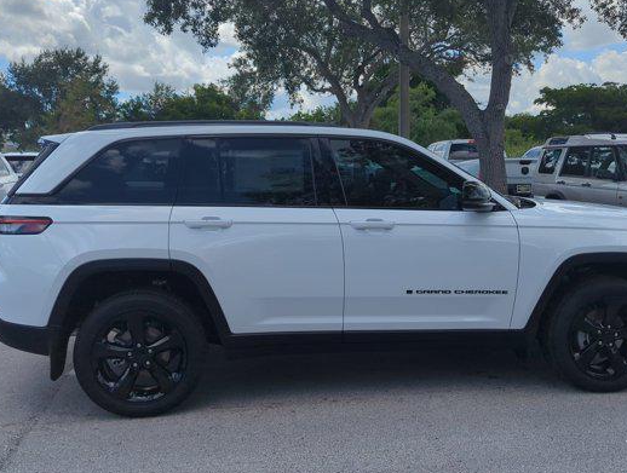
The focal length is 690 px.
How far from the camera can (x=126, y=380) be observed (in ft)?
14.5

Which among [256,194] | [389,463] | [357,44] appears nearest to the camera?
[389,463]

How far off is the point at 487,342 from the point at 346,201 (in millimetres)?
1371

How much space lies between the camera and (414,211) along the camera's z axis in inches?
182

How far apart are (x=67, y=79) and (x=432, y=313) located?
62.5 m

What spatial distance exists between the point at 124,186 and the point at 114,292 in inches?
27.5

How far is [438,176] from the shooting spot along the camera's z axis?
4755 mm

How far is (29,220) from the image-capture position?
14.2ft

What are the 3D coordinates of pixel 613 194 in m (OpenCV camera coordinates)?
(4.49, -0.64, 10.29)

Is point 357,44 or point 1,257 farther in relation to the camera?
point 357,44

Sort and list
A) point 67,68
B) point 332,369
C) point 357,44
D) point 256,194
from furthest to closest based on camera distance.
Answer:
point 67,68, point 357,44, point 332,369, point 256,194

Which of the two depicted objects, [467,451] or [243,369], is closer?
[467,451]

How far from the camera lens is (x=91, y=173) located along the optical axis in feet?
14.7

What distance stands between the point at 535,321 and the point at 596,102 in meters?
50.3

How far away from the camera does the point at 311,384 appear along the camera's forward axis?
5138 mm

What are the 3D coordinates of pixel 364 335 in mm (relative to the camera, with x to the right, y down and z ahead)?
(342, 658, 4590)

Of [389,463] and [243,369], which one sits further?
[243,369]

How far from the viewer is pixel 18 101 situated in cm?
5930

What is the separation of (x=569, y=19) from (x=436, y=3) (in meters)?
3.04

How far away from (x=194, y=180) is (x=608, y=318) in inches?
117

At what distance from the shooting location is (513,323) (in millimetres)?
4683

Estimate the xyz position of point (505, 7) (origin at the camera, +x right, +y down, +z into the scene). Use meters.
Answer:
(3.41, -4.06, 12.24)

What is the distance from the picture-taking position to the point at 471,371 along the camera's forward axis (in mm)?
5335
